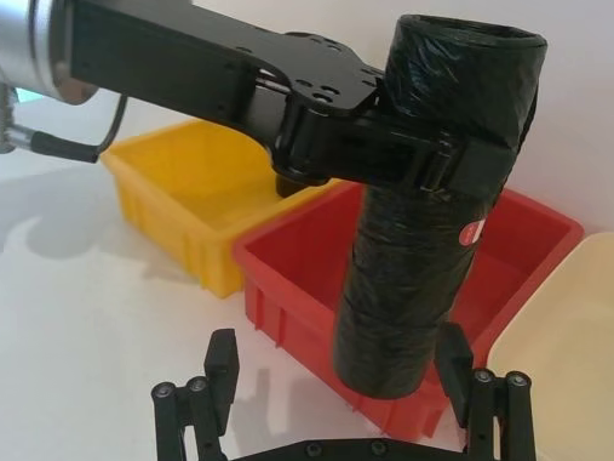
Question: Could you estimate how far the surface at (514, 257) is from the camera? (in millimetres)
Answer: 438 millimetres

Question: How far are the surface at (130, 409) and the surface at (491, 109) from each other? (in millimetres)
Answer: 299 millimetres

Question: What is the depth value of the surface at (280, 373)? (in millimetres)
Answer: 346 millimetres

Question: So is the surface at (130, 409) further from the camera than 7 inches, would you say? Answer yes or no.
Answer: Yes

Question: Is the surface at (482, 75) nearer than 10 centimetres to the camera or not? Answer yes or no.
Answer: No

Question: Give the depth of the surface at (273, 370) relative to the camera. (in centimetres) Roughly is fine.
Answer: 35 centimetres

